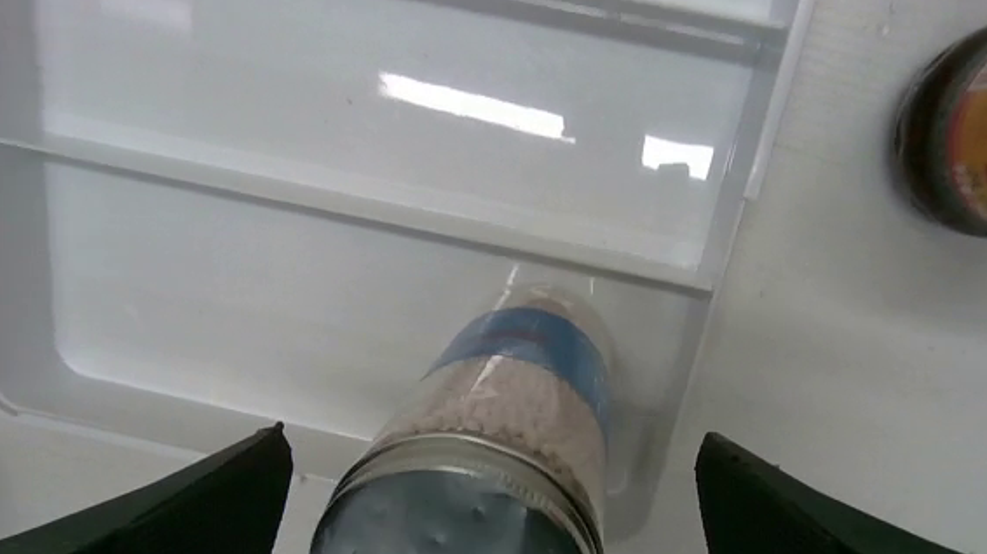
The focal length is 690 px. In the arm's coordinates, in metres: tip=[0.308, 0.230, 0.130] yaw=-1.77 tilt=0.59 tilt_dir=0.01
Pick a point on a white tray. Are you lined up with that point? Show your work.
White tray: at (265, 161)
Going straight down, the gripper lands at: (491, 447)
Offset right in the image ≈ -0.110 m
Offset up in the image ≈ 0.057 m
Image right, in the arm's axes = (cos(yaw), sin(yaw)) = (cos(-1.77), sin(-1.77)) = (-0.198, -0.980)
Image up, in the arm's axes = (-sin(yaw), cos(yaw)) = (0.980, -0.198)
Move = offset right × image right + offset up × image up = -0.110 × (-0.198, -0.980) + 0.057 × (0.980, -0.198) = (0.078, 0.097) m
Goal = tip + move = (0.308, 0.230) + (0.078, 0.097) = (0.386, 0.327) m
Distance to move = √(0.078² + 0.097²) = 0.124 m
Lined up (within 0.02 m)? 0.124 ≥ 0.02, so no
